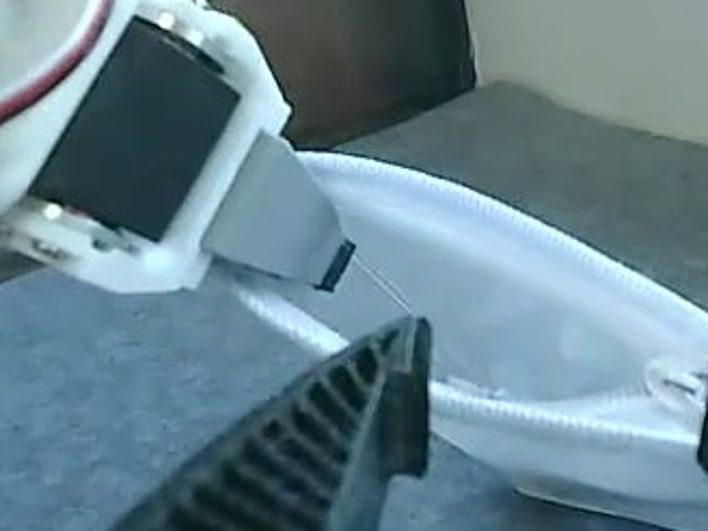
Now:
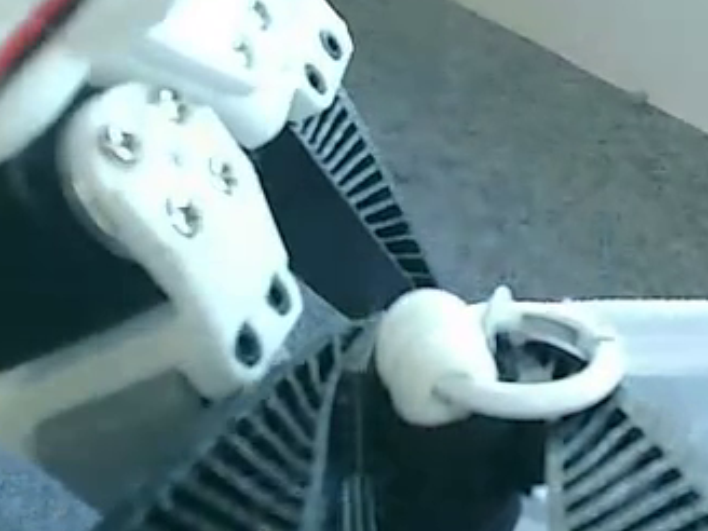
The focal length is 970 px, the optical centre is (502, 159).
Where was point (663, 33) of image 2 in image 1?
out of view
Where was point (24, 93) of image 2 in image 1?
moved
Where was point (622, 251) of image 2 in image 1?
out of view
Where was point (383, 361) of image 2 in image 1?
moved
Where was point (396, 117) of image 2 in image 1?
out of view
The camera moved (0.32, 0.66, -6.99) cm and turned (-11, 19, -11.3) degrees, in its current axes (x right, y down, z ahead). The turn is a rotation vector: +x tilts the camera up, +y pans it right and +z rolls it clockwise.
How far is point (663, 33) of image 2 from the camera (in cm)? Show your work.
In image 1: out of view, so can't triangulate
Estimated depth ≈ 60.0 cm
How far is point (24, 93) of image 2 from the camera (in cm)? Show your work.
In image 1: it moved, so can't triangulate
Estimated depth ≈ 9.9 cm
